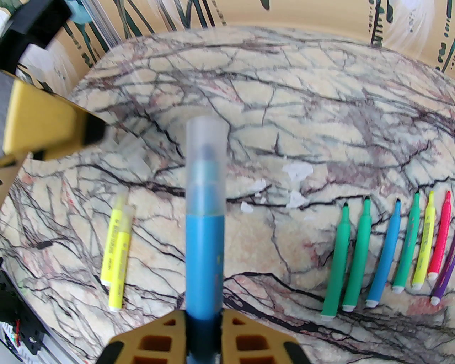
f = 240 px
> Estimate the camera's range to the blue pen located at column 376, row 290.
16.2 cm
> Estimate the pen cap located at column 206, row 132's real width, not how big it looks in the image.
1.5 cm
> Any idea how far the pen cap located at column 206, row 132 is from the green pen located at column 343, row 231?
18.8 cm
> How far does the camera sit from the green pen located at column 343, row 231?
20.1 cm
